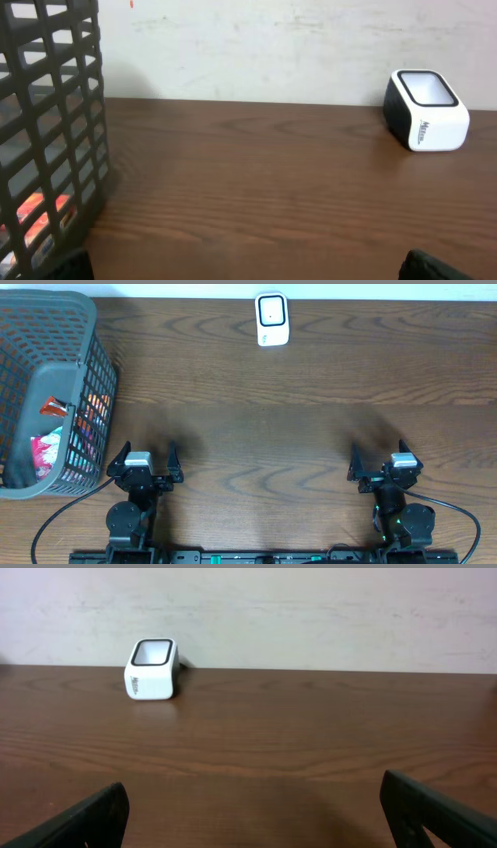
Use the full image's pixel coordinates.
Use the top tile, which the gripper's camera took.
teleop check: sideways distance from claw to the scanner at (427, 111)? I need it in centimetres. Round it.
25 cm to the right
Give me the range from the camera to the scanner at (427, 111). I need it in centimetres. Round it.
45 cm
